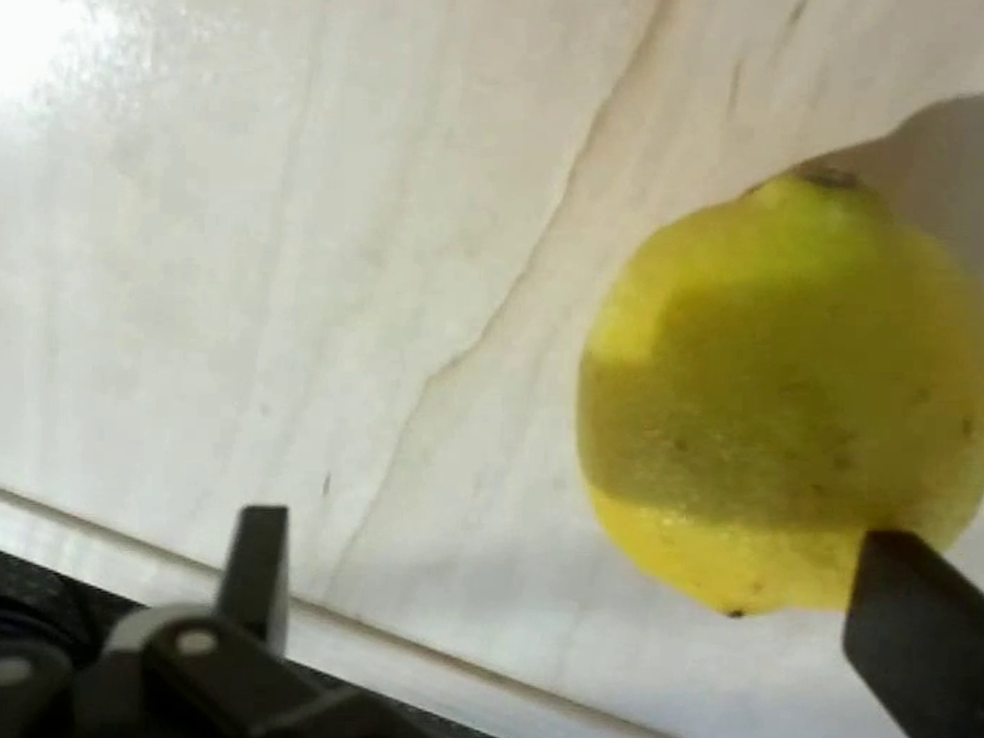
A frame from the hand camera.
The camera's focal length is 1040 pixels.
Input: How wide do my fingers need to spread to hold the lemon? (Unit: millimeters) Return JSON.
Output: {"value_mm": 69}
Input: From this vantage point, how far off is the lemon? (Unit: millimeters) Return JSON.
Output: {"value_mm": 157}
